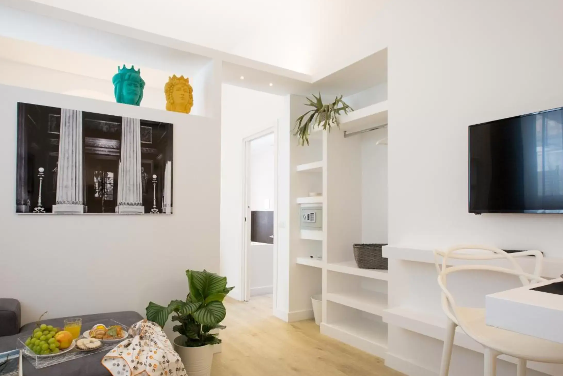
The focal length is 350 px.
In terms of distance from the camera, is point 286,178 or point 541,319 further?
point 286,178

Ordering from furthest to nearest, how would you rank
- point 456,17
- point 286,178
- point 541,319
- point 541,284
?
point 286,178 → point 456,17 → point 541,284 → point 541,319

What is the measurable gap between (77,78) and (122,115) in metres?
3.90

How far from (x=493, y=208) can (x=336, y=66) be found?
1.88 metres

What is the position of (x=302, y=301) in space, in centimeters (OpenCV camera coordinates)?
(22, 127, 389)

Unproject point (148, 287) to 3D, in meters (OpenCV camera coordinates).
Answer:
(-1.06, 0.80, 2.68)

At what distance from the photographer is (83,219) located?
8.02ft

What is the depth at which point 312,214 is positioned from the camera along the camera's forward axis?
380 centimetres

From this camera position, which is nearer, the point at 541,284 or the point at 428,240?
the point at 541,284

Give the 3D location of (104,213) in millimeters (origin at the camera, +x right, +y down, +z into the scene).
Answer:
(-1335, 194, 2525)

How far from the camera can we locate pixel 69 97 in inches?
96.9

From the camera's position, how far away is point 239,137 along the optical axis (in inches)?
192

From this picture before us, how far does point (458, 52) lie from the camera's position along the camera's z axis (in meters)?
2.53

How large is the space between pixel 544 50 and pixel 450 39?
0.60 metres

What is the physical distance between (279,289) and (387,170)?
5.84ft

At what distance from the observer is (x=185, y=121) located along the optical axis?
2953mm

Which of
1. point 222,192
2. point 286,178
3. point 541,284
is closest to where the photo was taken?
point 541,284

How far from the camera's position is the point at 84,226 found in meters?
2.44

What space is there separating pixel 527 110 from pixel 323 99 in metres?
2.18

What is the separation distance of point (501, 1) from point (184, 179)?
2.46 meters

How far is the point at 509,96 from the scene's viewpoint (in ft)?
7.41

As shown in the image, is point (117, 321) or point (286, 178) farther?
point (286, 178)

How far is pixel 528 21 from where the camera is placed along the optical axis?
221cm
